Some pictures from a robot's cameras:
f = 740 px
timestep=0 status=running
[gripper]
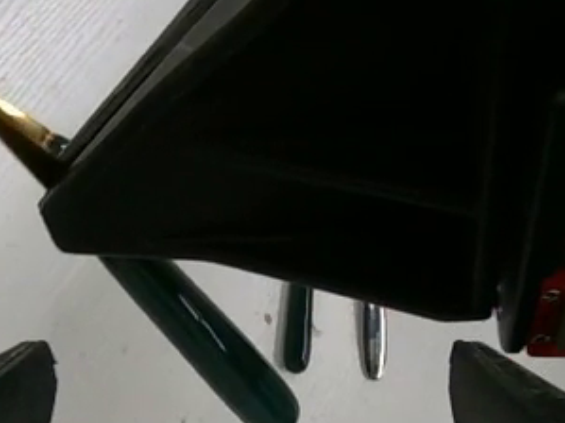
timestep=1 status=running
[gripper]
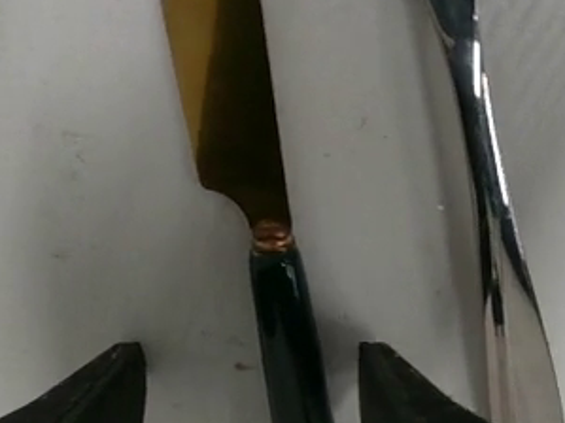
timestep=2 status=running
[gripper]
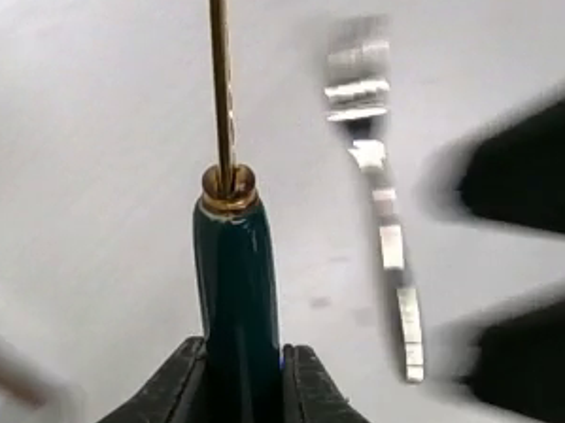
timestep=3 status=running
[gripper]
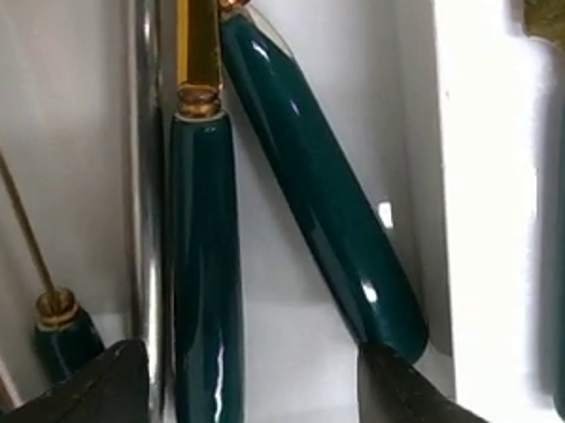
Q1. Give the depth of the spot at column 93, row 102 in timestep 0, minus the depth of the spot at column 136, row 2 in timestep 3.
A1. 9.6 inches.

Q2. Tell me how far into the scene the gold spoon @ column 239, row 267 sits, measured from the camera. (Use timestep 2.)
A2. 4.2 inches.

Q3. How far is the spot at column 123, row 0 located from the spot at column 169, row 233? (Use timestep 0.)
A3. 10.8 inches.

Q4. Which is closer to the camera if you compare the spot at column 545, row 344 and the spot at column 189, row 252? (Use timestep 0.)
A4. The spot at column 545, row 344.

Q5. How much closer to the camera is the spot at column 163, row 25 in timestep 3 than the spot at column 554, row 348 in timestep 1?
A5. 0.9 inches.

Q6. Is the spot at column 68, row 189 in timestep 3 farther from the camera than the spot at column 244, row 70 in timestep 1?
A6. Yes.

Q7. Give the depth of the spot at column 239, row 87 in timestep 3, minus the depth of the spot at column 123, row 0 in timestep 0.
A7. -9.7 inches.

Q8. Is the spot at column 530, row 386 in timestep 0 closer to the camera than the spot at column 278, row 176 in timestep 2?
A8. Yes.

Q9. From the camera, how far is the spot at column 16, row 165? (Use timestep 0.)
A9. 13.9 inches.

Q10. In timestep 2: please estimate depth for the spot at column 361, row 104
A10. 15.0 inches.

